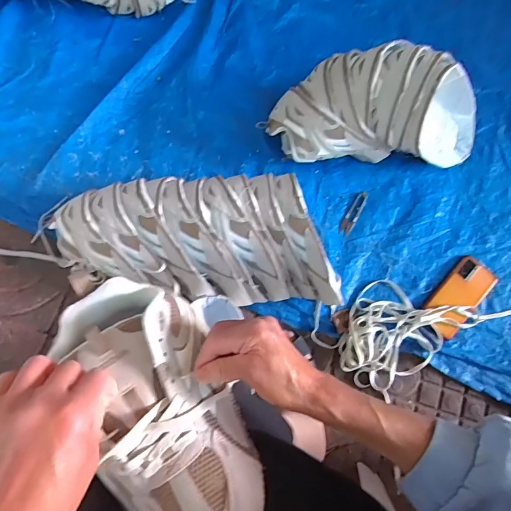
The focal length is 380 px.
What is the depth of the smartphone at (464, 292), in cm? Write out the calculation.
Edge pixels: (483, 265), (434, 326)
Real span across the line of sight ≈ 14.9 cm
Apparent span = √((483 − 434)² + (326 − 265)²) = 78 px
Distance from the camera = focal length × real span / apparent span = 380 × 14.9 / 78 = 72.6 cm
